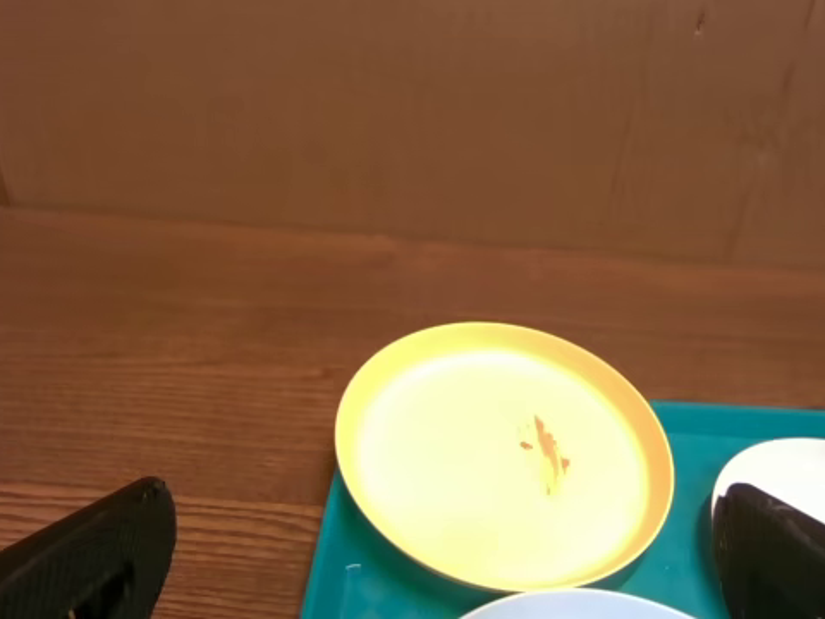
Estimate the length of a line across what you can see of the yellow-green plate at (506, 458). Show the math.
Actual span ≈ 17.9 cm
Edges: (339, 457), (671, 457)
Span in the image = 671 - 339 = 332 px
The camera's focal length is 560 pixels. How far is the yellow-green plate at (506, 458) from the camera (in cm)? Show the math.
Distance = focal length · actual span / span in the image = 560 · 17.9 / 332 = 30.2 cm
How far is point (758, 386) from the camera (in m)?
0.417
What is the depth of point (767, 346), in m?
0.468
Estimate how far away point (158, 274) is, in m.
0.492
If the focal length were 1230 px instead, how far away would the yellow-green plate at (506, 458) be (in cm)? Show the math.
Distance = focal length · actual span / span in the image = 1230 · 17.9 / 332 = 66.3 cm
